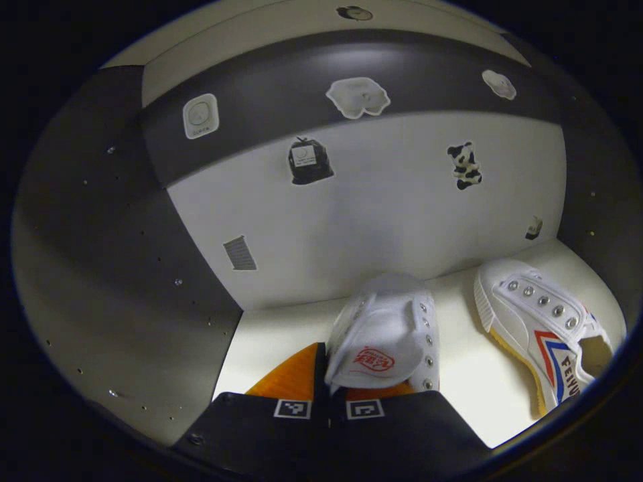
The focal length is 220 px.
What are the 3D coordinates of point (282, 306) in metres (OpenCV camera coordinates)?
(-0.049, 0.094, 0.255)

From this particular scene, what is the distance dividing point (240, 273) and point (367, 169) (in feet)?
0.597

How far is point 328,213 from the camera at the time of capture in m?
0.184

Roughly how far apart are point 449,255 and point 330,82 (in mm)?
214

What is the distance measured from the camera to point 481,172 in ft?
0.472

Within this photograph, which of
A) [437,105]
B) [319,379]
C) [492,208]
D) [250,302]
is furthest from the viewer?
[250,302]

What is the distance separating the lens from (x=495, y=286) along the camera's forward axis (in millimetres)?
137

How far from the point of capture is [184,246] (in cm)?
19.6

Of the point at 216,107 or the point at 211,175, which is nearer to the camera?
the point at 216,107

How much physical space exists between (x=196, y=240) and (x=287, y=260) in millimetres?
108

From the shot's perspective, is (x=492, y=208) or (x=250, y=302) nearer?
(x=492, y=208)

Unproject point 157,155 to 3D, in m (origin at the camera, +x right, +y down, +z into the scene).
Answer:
(-0.171, -0.101, 0.156)

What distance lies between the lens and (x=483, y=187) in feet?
0.495

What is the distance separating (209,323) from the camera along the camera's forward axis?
0.197 m

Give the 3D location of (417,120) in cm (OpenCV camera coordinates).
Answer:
(7.4, -10.8, 13.0)

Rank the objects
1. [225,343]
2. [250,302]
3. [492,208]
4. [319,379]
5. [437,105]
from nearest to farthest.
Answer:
[319,379] < [437,105] < [492,208] < [225,343] < [250,302]

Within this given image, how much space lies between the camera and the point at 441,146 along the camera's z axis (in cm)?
13.9

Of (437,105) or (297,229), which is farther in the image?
(297,229)

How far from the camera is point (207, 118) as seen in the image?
0.140 metres

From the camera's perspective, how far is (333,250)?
0.204m

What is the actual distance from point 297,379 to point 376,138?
185 millimetres

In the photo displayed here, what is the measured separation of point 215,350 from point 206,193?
188 mm

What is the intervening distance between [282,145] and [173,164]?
0.116 m
